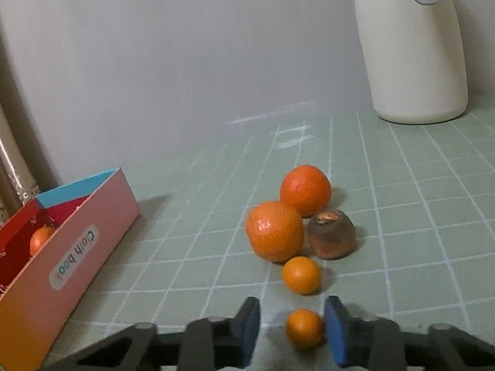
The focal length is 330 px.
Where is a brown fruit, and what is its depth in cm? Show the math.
Pixel: (330, 234)
Endpoints: (324, 211), (337, 259)
Apparent size = √((337 − 324)² + (259 − 211)²) = 50 px
Physical size ≈ 3.0 cm
Depth = focal length × physical size ÷ apparent size = 330 × 3.0 ÷ 50 = 19.8 cm
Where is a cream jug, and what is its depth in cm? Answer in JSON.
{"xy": [412, 35], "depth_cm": 29.3}
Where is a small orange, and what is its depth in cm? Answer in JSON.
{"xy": [304, 327], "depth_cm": 14.5}
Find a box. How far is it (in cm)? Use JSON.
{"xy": [55, 262], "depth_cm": 20.8}
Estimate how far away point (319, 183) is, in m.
0.237
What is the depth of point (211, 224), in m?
0.281
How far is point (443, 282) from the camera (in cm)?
16.3
